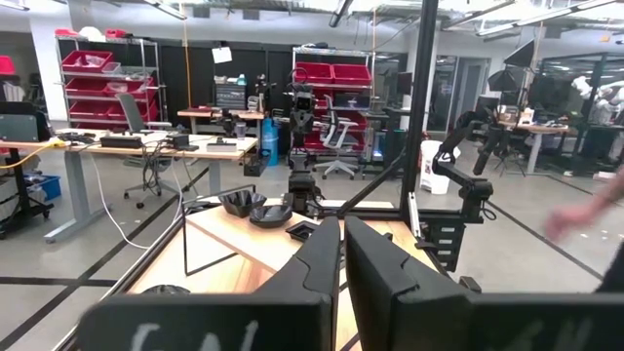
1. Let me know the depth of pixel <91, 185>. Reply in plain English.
It's 10.8 feet away.
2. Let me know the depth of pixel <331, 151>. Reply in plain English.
It's 15.1 feet away.
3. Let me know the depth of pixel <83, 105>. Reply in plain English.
It's 14.4 feet away.
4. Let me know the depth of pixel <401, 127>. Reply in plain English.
It's 14.6 feet away.
